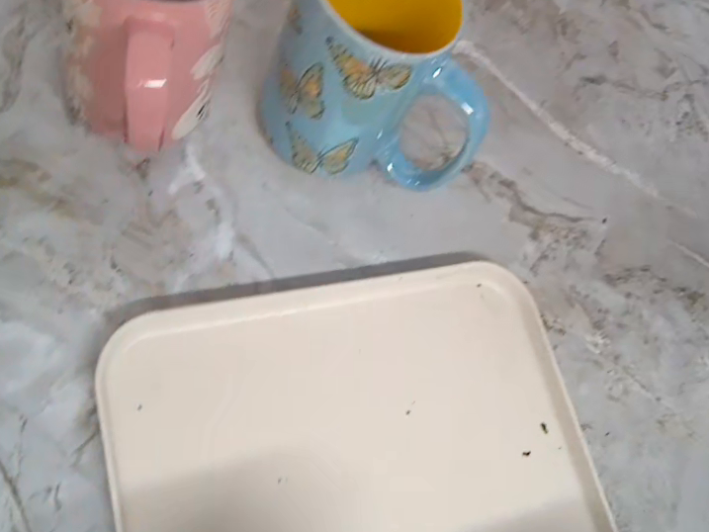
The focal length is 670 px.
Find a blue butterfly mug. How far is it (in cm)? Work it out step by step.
Position in the image: (385, 8)
Endpoints: (285, 26), (481, 91)
Size in the image = √((481 − 285)² + (91 − 26)²) = 206 px
Actual size ≈ 10.7 cm
Distance from the camera = focal length × actual size ÷ size in the image = 670 × 10.7 ÷ 206 = 34.8 cm
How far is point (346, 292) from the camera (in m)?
0.393
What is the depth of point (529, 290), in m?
0.441
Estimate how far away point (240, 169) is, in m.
0.410
